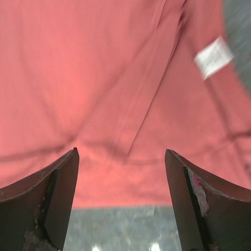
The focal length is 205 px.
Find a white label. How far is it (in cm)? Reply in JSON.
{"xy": [213, 56], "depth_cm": 21.2}
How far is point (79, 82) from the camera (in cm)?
27.0
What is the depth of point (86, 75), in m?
0.266
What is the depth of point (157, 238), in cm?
28.0
